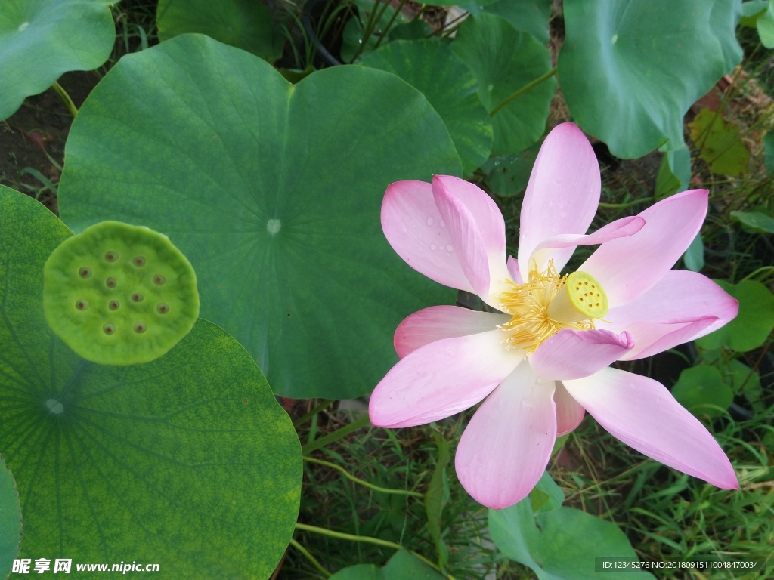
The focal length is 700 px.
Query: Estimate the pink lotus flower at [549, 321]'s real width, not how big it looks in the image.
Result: 18.6 cm
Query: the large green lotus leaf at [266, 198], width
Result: 24.0 cm
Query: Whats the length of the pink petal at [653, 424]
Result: 10.1 cm
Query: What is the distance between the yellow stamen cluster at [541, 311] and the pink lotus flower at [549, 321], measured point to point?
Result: 0.7 cm
